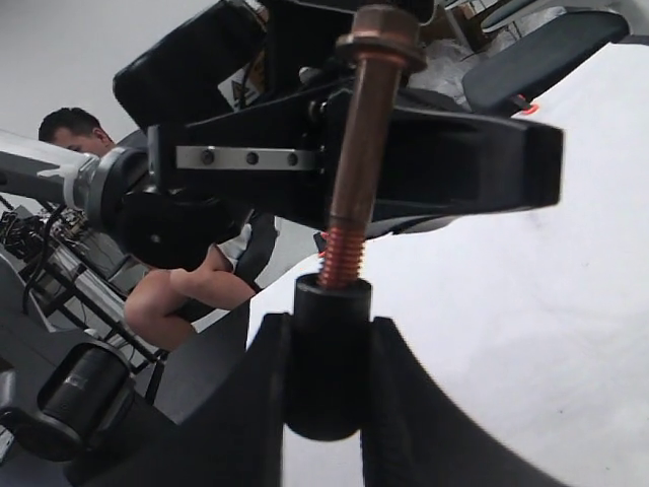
How far is the black sleeve at [327, 350] located from the surface at [18, 80]?
Answer: 11.0 ft
How far is the black sleeve at [327, 350] from where the picture was taken?
Answer: 0.4 ft
Next: depth of the surface at [63, 25] minus depth of the surface at [342, 414].
Answer: 8.7 ft
The surface at [65, 83] — depth?
Answer: 9.4 ft
